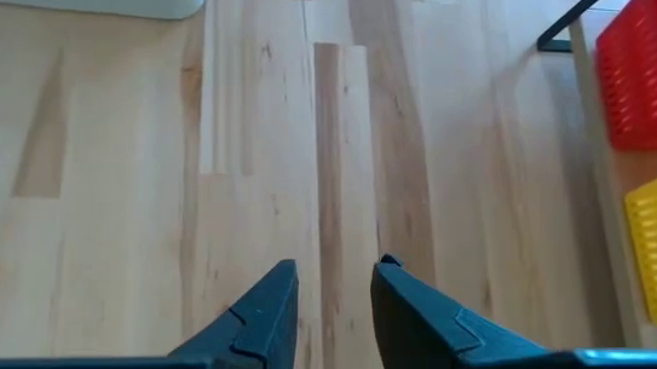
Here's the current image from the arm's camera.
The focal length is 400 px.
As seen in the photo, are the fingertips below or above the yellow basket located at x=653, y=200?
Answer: Below.
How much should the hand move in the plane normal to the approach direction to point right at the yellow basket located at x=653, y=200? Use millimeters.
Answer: 221 mm to the right, then 28 mm down.
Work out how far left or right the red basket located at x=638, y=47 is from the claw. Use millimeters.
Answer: 229 mm to the right.
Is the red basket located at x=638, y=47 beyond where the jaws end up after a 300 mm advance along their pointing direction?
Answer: No.
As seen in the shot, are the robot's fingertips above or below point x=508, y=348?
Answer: Above.
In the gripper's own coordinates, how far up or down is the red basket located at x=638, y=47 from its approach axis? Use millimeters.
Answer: 66 mm up.
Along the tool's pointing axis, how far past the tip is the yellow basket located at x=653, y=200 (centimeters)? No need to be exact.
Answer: Around 15 cm.
